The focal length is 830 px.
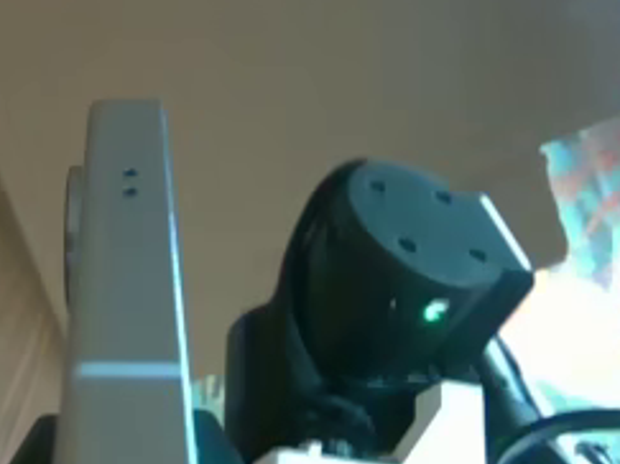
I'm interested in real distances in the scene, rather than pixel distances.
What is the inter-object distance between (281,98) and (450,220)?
2.485 ft

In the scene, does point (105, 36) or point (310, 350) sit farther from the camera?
point (105, 36)

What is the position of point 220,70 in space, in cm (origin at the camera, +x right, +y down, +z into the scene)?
(-10.9, -19.7, 99.9)

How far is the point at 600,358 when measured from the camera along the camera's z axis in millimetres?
2899

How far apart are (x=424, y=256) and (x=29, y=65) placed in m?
0.819

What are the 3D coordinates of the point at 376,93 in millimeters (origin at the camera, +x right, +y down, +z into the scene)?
(76, -170, 1036)

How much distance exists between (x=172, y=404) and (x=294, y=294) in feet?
0.727

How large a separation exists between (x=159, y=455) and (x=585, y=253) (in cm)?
282.2

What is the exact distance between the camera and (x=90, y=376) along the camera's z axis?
7.9cm

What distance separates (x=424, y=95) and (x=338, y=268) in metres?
0.800

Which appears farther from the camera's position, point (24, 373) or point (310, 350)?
point (24, 373)

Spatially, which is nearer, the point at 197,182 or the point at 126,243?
the point at 126,243

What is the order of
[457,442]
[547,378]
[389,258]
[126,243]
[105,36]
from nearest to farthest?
[126,243] < [457,442] < [389,258] < [105,36] < [547,378]

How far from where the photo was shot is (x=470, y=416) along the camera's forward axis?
0.221 meters

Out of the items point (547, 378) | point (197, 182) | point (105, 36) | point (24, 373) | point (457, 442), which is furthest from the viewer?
point (547, 378)

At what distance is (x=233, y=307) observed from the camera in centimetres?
109.6

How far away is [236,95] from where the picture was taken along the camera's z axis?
1012 mm

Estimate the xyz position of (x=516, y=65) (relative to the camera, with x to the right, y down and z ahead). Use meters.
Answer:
(0.239, -0.201, 1.048)

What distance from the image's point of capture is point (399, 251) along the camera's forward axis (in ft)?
0.868

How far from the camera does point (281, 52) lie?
1003mm

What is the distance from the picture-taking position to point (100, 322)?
0.086 m

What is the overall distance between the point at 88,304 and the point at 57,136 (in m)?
0.965

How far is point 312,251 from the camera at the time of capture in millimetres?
286
